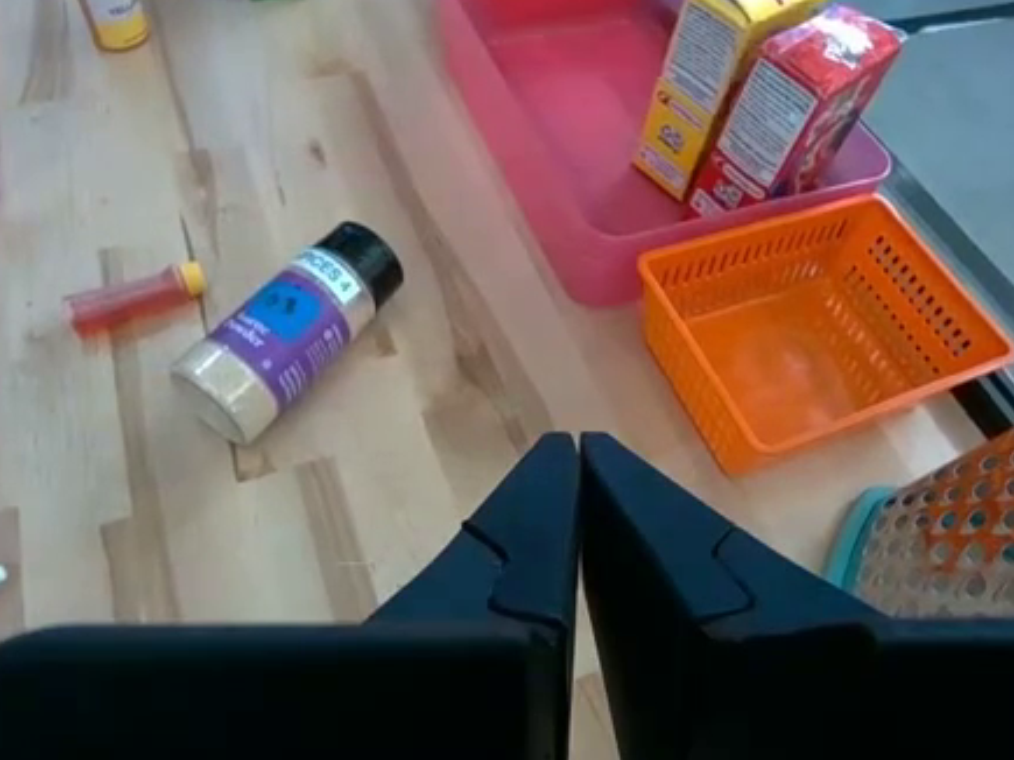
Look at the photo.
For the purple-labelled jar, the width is 44 mm.
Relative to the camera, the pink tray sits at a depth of 542 mm.
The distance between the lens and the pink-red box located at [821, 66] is 348 mm.
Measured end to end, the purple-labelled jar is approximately 116 mm.
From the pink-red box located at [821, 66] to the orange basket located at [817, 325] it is 142 mm.
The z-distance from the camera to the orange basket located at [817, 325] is 422 mm.
